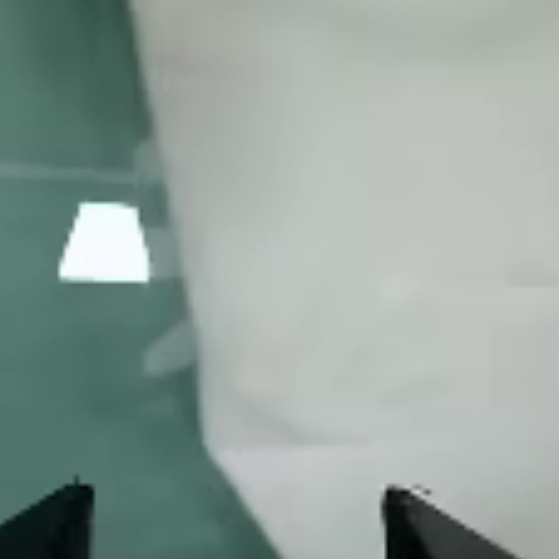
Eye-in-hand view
1. Does the surface at <210, 155> appear closer to the camera than the surface at <546, 432> in this picture? Answer yes or no.
Yes.
2. Does the surface at <343, 432> appear closer to the camera than the surface at <155, 165> in this picture? Answer yes or no.
No.
3. In this picture, how far from the camera is the surface at <215, 170>?
20.8 centimeters.
4. How far from the camera would you say the surface at <96, 284> is?
21.1 centimeters.
5. the depth at the surface at <551, 32>?
22.2 centimeters.
6. Please compute the straight-line distance between the surface at <215, 170> and the surface at <551, 32>.
6.8 centimeters.
7. need distance the surface at <155, 165> to the surface at <343, 432>
9.3 centimeters.
8. I want to know how far the surface at <96, 284> is from the surface at <210, 155>.
3.1 centimeters.
